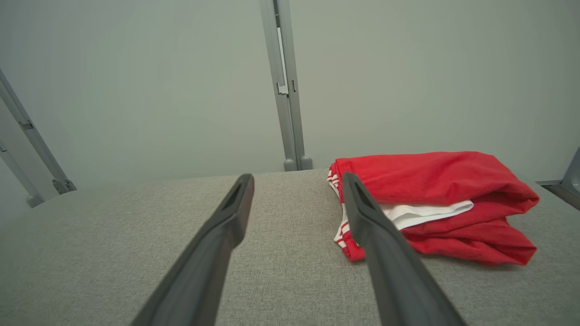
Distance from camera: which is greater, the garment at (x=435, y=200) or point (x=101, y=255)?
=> point (x=101, y=255)
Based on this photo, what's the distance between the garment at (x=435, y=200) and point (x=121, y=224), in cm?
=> 43.3
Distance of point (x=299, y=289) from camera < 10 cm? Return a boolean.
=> false
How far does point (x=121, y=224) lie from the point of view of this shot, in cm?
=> 34.0
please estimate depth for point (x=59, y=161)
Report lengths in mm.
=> 796
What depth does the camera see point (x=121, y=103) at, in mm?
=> 621
